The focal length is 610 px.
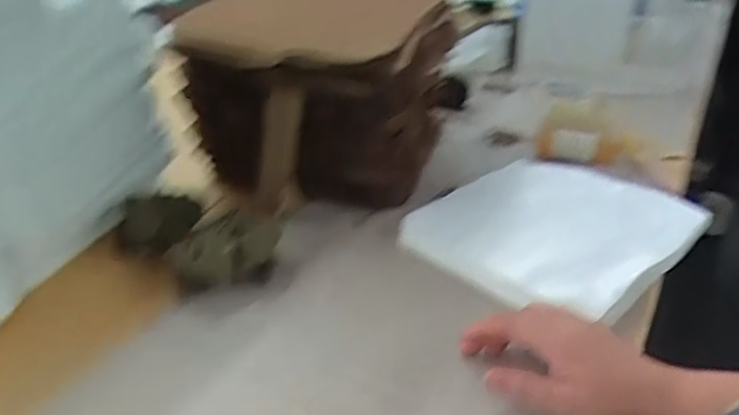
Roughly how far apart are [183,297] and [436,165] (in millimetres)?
381

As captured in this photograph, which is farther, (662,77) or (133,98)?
(662,77)

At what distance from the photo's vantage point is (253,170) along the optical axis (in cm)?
83.7

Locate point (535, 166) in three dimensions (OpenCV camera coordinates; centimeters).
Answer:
(19.8, -4.8, 72.6)

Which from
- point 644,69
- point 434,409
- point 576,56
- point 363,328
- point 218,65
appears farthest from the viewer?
point 576,56

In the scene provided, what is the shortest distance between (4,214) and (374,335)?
33.0 cm

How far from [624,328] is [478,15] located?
2.486 ft

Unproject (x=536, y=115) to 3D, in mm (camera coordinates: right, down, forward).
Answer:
(261, -144, 952)

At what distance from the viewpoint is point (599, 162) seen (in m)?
0.77

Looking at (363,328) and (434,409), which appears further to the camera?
(363,328)

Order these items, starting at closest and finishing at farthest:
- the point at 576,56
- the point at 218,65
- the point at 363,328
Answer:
1. the point at 363,328
2. the point at 218,65
3. the point at 576,56

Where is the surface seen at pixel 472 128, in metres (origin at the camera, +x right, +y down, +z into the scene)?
(0.150, -0.115, 0.880)

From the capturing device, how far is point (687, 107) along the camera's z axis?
0.98m

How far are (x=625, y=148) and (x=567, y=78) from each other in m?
0.31

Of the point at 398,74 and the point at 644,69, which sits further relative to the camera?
the point at 644,69

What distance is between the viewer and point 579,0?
3.512ft

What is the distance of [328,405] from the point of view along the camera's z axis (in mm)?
420

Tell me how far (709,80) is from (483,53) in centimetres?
37.6

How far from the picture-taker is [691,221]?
59.1 cm

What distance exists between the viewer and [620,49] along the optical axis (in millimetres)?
1097

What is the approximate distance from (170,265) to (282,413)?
0.18 meters

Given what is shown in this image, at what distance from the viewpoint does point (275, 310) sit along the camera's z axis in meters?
0.52

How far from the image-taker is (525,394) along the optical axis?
1.378ft
